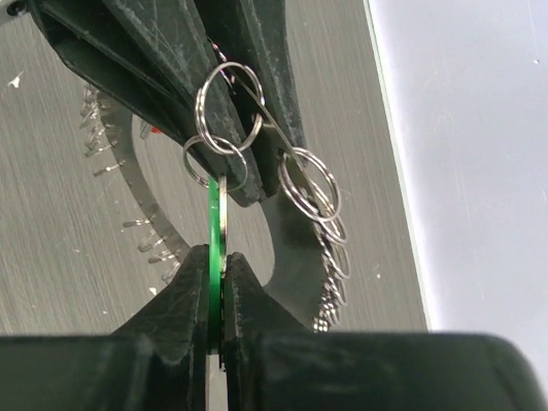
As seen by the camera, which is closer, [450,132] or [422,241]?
[450,132]

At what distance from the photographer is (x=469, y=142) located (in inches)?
30.21

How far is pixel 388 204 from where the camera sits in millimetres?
822

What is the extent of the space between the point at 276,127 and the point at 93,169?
16.72 inches

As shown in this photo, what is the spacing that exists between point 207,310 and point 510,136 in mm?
741

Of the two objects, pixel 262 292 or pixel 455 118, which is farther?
pixel 455 118

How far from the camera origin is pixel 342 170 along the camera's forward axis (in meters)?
0.752

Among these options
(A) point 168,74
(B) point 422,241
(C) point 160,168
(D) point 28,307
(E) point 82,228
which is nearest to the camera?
(A) point 168,74

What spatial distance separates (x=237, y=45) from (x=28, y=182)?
16.44 inches

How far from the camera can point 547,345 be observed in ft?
2.483

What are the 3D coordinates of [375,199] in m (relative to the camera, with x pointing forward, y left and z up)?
(0.801, -0.175, 0.011)

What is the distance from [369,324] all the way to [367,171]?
26.2 cm

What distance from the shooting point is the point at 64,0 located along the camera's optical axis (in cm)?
11.1

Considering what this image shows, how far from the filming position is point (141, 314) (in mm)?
86

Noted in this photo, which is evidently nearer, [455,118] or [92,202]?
[92,202]

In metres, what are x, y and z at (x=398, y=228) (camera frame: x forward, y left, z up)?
(0.836, -0.222, -0.041)

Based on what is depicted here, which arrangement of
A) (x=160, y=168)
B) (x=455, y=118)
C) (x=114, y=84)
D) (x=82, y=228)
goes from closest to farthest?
(x=114, y=84) → (x=82, y=228) → (x=160, y=168) → (x=455, y=118)

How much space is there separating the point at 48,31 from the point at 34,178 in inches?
14.99

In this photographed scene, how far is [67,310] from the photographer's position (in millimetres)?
467

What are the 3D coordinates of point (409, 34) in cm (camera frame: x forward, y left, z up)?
(79.2, -23.1, 29.5)

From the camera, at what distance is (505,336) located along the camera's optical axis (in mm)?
804

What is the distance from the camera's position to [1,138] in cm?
43.1

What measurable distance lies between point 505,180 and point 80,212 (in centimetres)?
63.7
